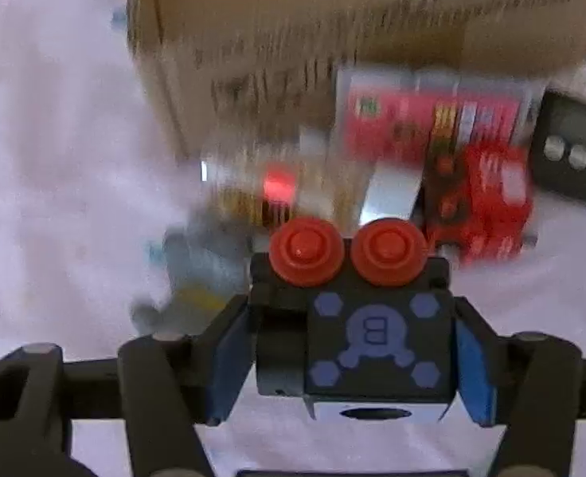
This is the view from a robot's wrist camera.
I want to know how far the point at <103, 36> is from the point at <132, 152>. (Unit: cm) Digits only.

10.4

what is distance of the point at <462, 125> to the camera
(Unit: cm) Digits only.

25.9

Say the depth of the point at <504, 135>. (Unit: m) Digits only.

0.262

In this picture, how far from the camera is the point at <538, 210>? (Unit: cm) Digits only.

27.3

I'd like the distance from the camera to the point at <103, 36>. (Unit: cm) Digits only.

35.0

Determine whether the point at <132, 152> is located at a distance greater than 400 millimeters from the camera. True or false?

False.

